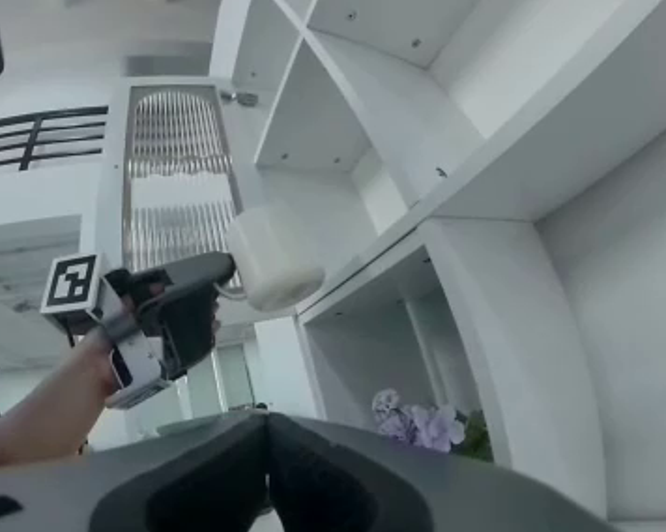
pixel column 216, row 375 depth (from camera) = 546.5 cm
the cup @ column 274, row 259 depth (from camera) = 26.3 cm
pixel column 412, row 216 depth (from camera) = 23.9 cm
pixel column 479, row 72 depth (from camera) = 38.3 cm
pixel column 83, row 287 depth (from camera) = 19.2 cm
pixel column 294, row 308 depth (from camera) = 43.9 cm
